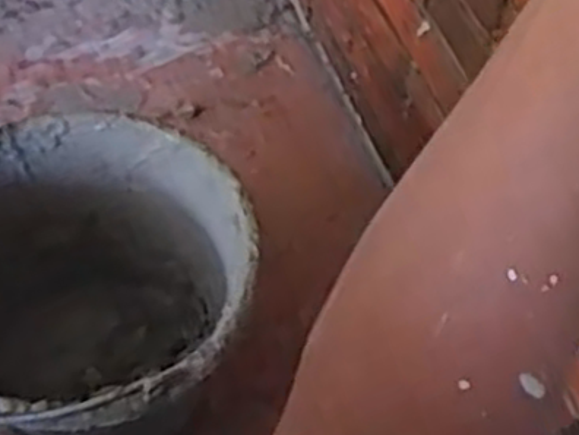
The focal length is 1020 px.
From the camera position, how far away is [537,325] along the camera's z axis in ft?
1.096

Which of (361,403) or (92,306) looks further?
(92,306)

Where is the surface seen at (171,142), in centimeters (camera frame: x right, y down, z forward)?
(-10.2, -6.5, 88.4)

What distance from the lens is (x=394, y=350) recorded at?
13.79 inches

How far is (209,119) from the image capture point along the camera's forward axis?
1166mm

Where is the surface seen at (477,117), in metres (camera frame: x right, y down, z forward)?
(0.063, -0.034, 0.347)

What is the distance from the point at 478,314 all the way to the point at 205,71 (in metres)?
0.899

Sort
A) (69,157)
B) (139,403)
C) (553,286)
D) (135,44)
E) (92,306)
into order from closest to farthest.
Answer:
(553,286) < (139,403) < (69,157) < (92,306) < (135,44)

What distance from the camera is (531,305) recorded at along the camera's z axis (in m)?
0.332

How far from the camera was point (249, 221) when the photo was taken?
83.9 centimetres

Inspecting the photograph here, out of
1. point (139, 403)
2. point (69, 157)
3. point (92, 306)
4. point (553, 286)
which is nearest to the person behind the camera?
point (553, 286)

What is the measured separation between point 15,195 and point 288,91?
37.7cm

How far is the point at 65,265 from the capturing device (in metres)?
0.972

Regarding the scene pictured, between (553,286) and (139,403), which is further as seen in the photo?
(139,403)

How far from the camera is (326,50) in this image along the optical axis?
3.885 ft

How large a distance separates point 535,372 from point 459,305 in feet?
0.113

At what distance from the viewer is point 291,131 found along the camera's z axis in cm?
115.3

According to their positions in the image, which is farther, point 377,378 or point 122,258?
point 122,258

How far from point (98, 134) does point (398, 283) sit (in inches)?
23.01

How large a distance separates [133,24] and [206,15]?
90 mm

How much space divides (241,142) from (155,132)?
0.229 m

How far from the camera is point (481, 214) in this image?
339mm

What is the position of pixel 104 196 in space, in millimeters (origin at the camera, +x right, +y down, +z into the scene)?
(-169, -19, 932)
